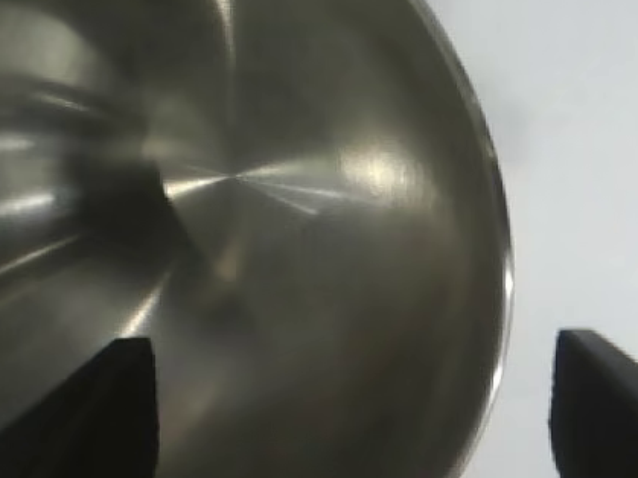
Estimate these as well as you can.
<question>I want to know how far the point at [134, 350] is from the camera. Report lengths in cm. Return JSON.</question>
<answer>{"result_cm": 11.6}</answer>
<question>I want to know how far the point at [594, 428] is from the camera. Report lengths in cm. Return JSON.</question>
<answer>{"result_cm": 10.5}</answer>
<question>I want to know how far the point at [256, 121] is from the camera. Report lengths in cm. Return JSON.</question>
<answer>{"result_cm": 25.5}</answer>
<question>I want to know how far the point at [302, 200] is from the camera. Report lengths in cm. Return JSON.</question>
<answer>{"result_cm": 25.7}</answer>
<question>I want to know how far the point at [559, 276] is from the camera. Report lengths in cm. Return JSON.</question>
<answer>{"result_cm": 24.3}</answer>
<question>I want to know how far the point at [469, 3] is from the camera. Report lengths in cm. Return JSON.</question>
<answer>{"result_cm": 23.4}</answer>
